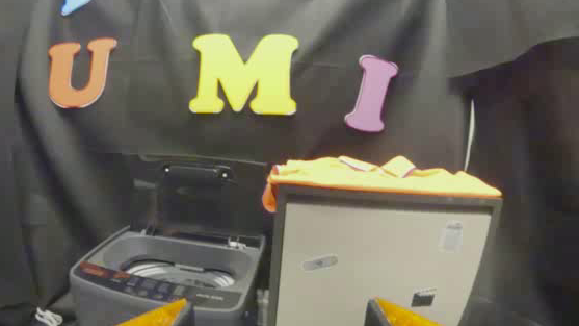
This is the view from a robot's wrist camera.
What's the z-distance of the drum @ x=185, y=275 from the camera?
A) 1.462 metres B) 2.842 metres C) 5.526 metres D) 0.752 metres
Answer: D) 0.752 metres
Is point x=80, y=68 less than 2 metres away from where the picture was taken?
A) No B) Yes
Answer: B) Yes
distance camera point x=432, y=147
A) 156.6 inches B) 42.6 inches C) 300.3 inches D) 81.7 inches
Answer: B) 42.6 inches
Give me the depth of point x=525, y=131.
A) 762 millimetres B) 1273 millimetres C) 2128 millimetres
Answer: A) 762 millimetres
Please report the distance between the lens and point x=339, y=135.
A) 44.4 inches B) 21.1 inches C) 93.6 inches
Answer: A) 44.4 inches
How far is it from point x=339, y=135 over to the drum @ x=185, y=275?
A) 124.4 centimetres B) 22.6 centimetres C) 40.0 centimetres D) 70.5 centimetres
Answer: D) 70.5 centimetres
